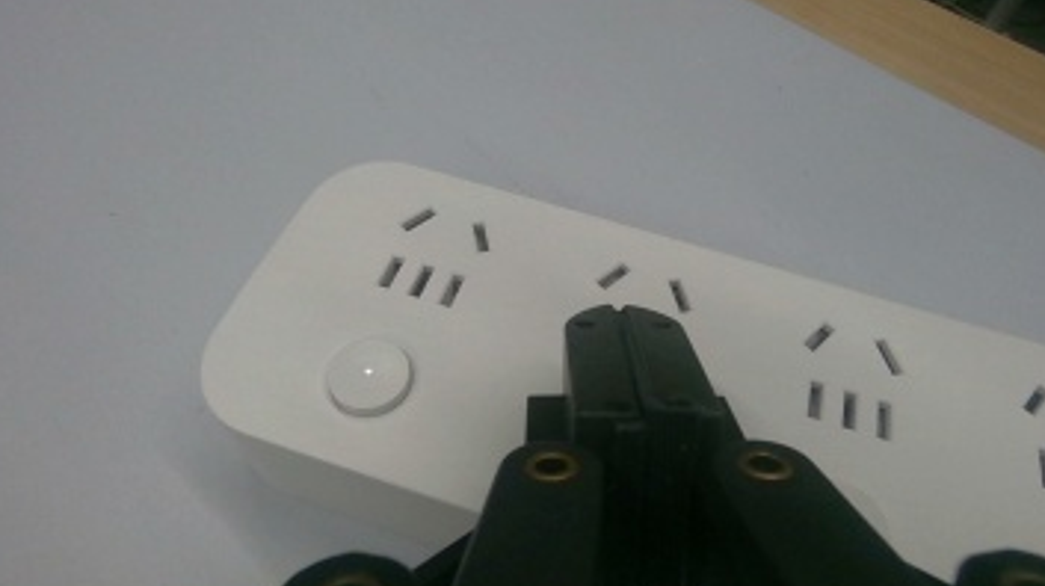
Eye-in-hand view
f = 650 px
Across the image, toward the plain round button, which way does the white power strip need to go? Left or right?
Left.
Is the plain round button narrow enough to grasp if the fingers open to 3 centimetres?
Yes.
